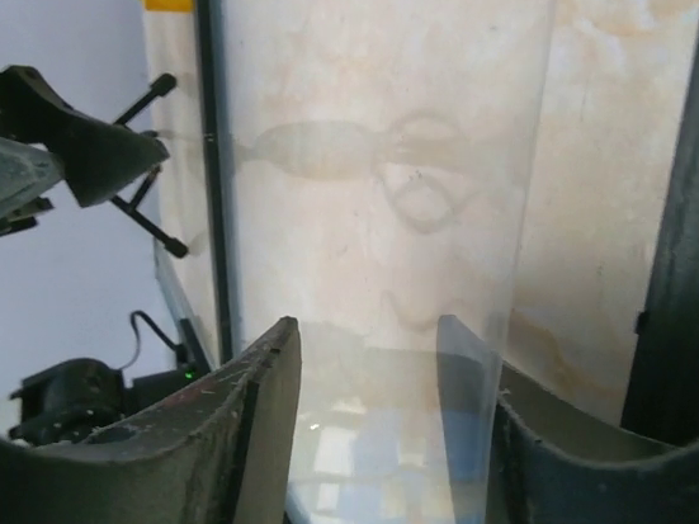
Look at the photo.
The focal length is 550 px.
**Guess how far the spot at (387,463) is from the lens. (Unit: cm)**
21.5

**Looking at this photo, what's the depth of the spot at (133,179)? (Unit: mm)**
365

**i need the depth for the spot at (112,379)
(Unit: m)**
0.518

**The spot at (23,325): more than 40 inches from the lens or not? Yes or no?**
no

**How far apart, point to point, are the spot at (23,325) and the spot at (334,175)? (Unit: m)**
0.698

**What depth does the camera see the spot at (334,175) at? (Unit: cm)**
22.0

